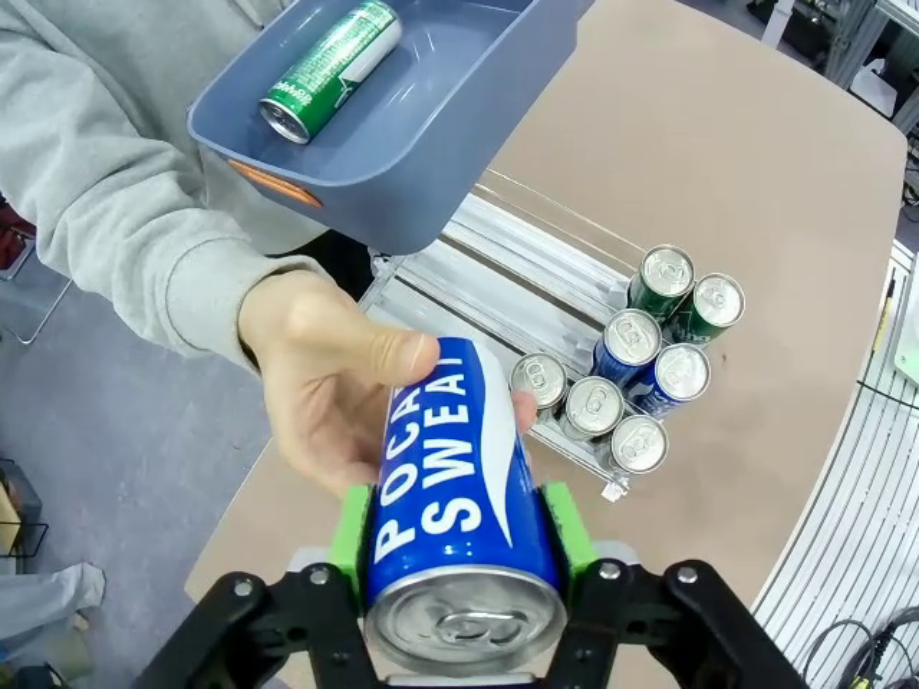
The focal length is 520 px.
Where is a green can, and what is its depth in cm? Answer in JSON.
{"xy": [662, 280], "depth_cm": 44.7}
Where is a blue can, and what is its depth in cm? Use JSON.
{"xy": [678, 376], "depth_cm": 42.3}
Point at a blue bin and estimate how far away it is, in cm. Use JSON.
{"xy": [384, 175], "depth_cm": 24.9}
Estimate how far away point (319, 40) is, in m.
0.353
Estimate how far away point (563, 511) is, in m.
0.130
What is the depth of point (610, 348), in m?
0.439
